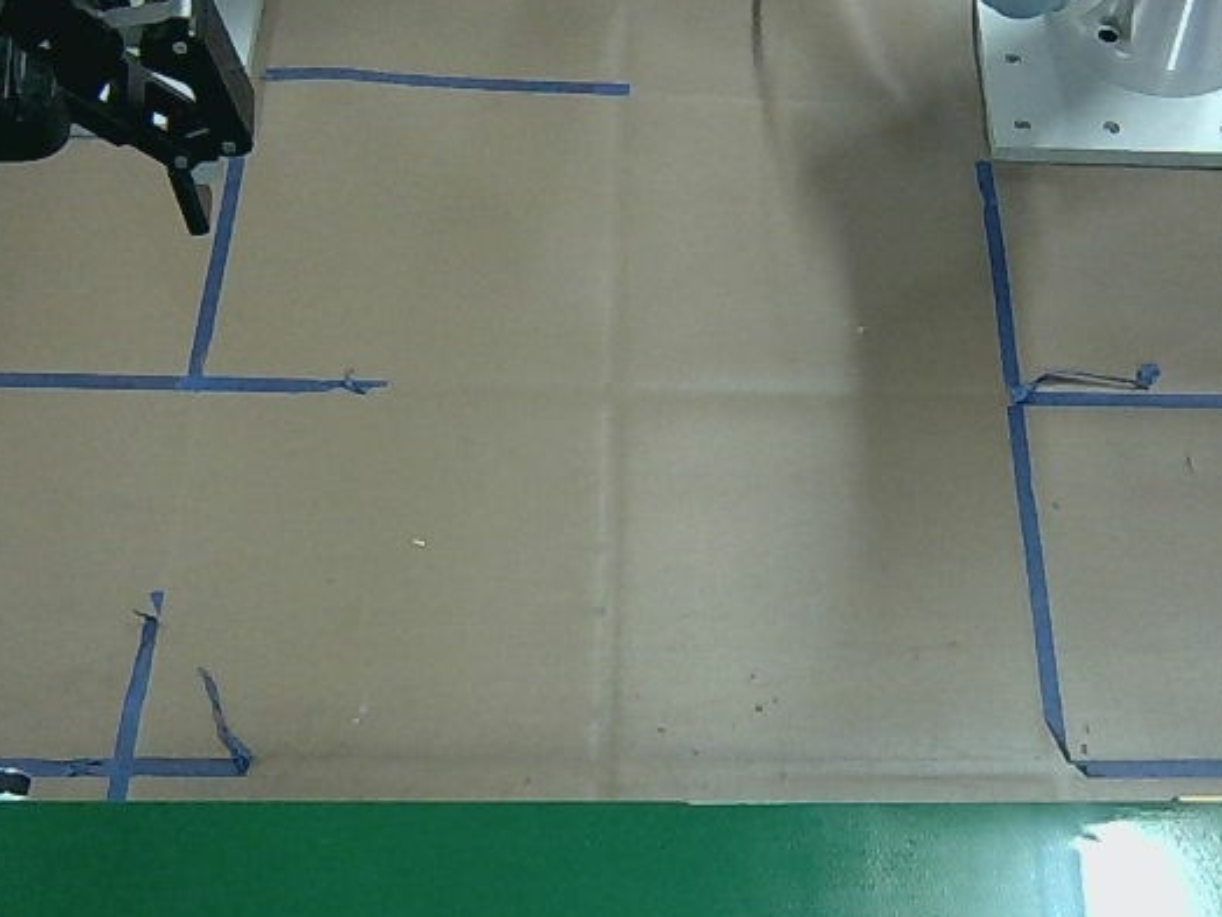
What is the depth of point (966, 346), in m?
1.00
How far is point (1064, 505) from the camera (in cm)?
95.0
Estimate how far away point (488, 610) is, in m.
0.90
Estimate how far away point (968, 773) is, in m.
0.86
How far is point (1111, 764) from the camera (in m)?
0.87
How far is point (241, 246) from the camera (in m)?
1.02
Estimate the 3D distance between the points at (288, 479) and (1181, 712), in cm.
51.9
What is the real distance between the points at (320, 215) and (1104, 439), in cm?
50.9
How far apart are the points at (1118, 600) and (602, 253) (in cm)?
38.5
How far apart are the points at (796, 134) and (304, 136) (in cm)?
32.2
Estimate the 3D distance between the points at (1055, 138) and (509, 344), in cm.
39.1
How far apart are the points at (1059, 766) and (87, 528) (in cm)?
55.2
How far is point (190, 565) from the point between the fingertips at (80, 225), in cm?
31.8
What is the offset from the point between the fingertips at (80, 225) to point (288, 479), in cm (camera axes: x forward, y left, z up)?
31.0, 0.6, -8.9
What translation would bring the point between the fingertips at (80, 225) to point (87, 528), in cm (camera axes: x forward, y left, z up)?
28.6, 11.2, -11.7
